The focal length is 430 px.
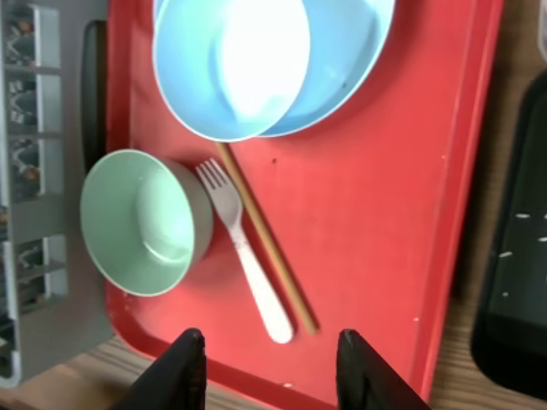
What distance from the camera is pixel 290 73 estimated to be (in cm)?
31.1

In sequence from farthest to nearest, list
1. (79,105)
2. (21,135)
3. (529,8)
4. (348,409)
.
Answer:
(79,105)
(21,135)
(529,8)
(348,409)

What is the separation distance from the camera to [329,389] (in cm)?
34.8

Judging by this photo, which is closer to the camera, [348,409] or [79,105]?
[348,409]

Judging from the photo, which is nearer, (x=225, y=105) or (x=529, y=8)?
(x=529, y=8)

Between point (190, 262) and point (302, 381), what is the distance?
134 mm

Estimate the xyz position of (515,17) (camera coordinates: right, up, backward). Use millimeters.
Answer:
(143, 111, -251)

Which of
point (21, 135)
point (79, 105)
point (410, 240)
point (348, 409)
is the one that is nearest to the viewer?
point (348, 409)

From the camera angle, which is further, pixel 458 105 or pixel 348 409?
pixel 458 105

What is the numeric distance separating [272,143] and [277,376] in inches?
7.66

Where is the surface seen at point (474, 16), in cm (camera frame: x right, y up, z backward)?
(12.2, 11.4, -25.8)

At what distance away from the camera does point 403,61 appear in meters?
0.281

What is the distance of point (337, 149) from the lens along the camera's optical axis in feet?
1.019

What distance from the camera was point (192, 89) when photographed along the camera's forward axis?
328 millimetres

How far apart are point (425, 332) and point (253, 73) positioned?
0.222 meters

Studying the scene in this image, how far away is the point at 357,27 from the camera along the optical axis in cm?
28.1

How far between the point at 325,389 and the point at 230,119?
22.7cm

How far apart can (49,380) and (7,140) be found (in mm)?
322

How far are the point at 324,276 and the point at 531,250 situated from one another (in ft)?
0.459

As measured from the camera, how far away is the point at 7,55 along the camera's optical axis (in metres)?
0.309

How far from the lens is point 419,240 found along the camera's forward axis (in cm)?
29.7

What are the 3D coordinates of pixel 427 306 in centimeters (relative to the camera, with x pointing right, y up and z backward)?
(10.5, -6.9, -29.6)

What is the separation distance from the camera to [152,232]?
1.291 ft
